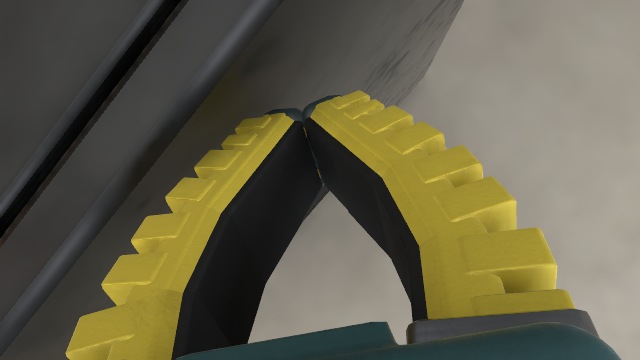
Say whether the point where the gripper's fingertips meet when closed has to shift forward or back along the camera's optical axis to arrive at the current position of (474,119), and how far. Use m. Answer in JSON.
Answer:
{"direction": "forward", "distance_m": 0.701}

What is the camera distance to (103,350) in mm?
76

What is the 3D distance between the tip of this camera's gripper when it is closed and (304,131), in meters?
0.01

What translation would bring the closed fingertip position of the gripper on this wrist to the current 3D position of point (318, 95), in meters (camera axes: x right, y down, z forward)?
(0.001, -0.028, 0.062)

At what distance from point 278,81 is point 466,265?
0.09 metres

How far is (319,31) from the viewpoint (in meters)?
0.14

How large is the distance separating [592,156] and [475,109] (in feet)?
0.76

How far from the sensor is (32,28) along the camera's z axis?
0.349 feet

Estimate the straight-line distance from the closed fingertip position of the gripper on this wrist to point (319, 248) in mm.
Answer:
767

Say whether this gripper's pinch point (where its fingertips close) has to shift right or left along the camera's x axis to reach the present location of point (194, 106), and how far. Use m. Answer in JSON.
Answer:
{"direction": "left", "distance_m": 0.028}

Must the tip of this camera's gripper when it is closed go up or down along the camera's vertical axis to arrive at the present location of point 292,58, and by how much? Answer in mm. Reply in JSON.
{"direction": "up", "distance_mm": 27}

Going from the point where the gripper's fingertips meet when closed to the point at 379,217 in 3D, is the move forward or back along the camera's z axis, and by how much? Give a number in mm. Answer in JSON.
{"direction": "back", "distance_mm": 37}

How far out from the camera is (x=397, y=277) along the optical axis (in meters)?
0.87

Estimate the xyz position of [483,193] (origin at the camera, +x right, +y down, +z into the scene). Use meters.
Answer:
(0.030, 0.002, 0.080)

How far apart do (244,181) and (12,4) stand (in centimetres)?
7.1

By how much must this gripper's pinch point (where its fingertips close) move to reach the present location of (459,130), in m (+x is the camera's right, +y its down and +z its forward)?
(0.273, -0.085, 0.706)

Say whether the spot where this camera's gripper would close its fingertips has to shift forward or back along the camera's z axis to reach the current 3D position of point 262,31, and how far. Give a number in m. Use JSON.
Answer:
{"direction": "back", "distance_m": 0.036}

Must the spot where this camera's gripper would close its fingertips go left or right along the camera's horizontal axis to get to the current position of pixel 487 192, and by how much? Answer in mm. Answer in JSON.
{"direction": "right", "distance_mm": 33}

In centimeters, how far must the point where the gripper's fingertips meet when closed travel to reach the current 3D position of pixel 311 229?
76.1

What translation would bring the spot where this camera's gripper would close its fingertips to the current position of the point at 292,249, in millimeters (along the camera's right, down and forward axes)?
(-55, 154, 759)
